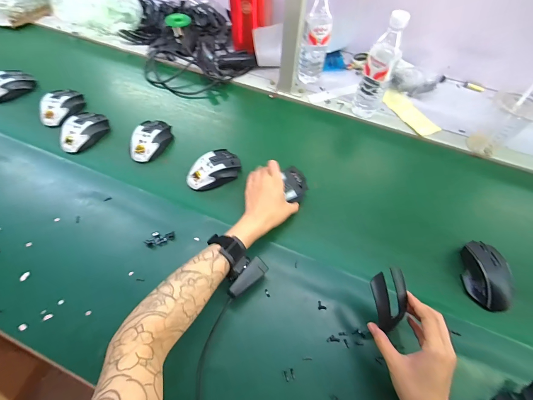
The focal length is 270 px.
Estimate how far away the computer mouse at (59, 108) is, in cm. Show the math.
Endpoints: (39, 105), (85, 105)
Real size ≈ 11.3 cm
Size in pixels = 85 - 39 = 46 px
Distance = focal length * real size / size in pixels = 270 * 11.3 / 46 = 66.3 cm
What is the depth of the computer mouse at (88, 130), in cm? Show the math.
Endpoints: (61, 149), (107, 118)
Real size ≈ 12.6 cm
Size in pixels = sqrt((107 - 61)^2 + (149 - 118)^2) = 55 px
Distance = focal length * real size / size in pixels = 270 * 12.6 / 55 = 61.9 cm
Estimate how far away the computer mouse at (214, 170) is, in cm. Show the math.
Endpoints: (186, 183), (239, 158)
Real size ≈ 12.3 cm
Size in pixels = sqrt((239 - 186)^2 + (183 - 158)^2) = 59 px
Distance = focal length * real size / size in pixels = 270 * 12.3 / 59 = 56.3 cm
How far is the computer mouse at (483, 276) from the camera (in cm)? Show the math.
Endpoints: (487, 244), (487, 310)
Real size ≈ 11.5 cm
Size in pixels = 310 - 244 = 66 px
Distance = focal length * real size / size in pixels = 270 * 11.5 / 66 = 47.0 cm
